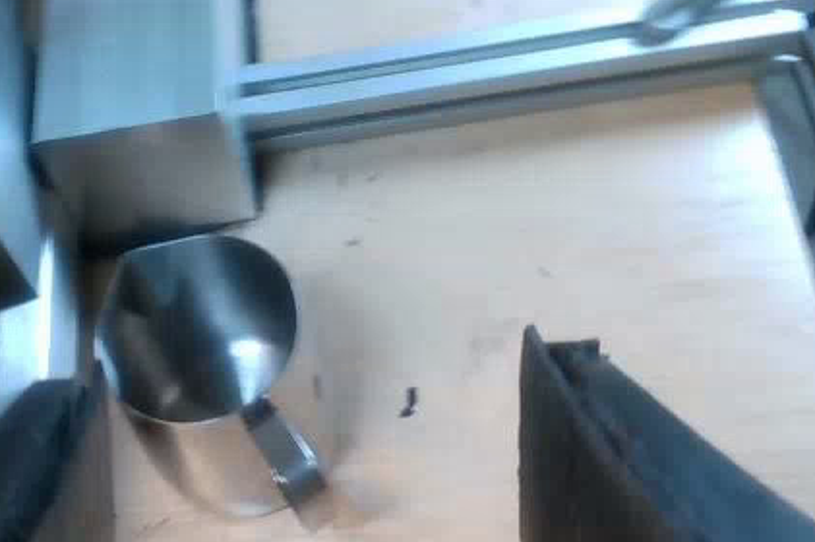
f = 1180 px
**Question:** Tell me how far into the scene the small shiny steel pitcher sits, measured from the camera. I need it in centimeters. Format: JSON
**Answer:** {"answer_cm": 44.3}

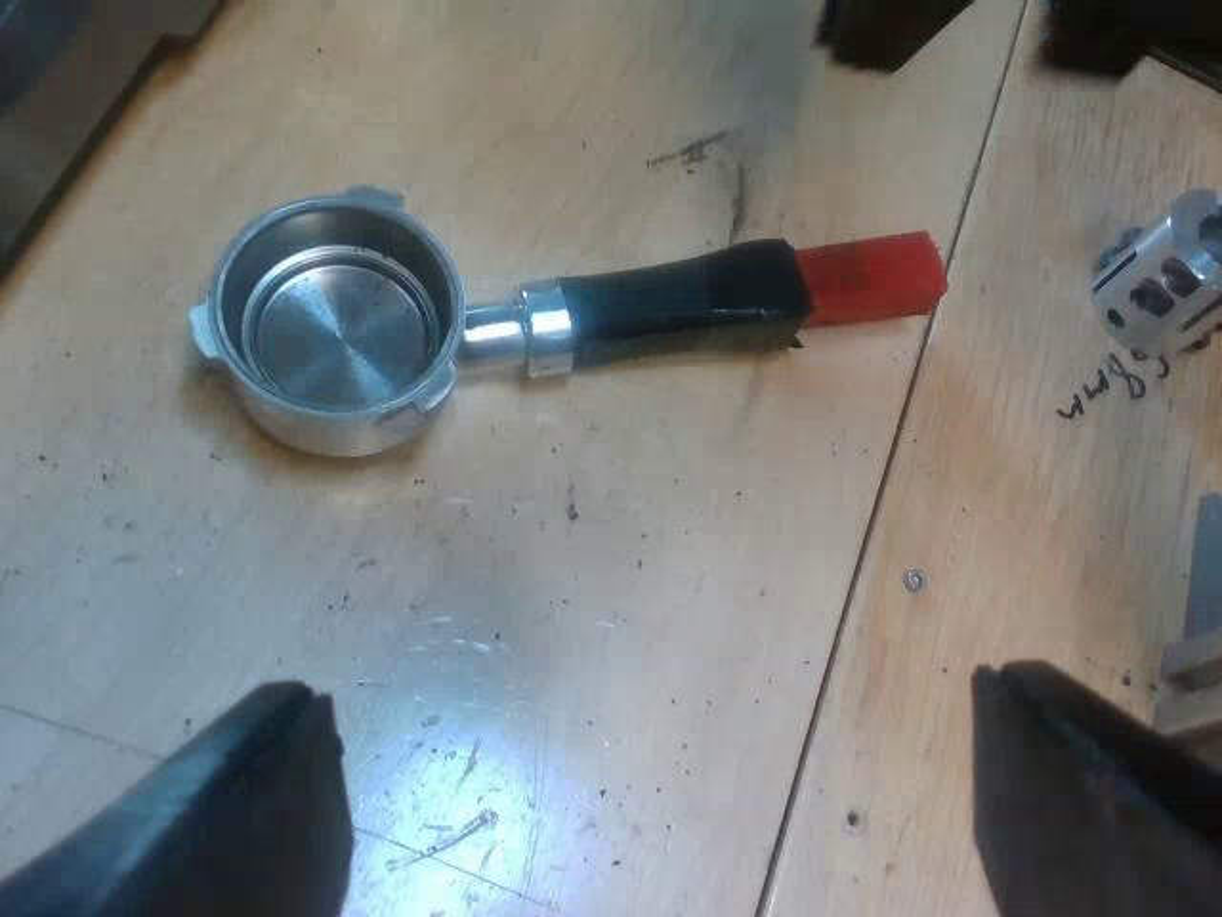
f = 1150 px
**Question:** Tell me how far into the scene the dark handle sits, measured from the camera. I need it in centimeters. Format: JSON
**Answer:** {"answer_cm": 32.6}

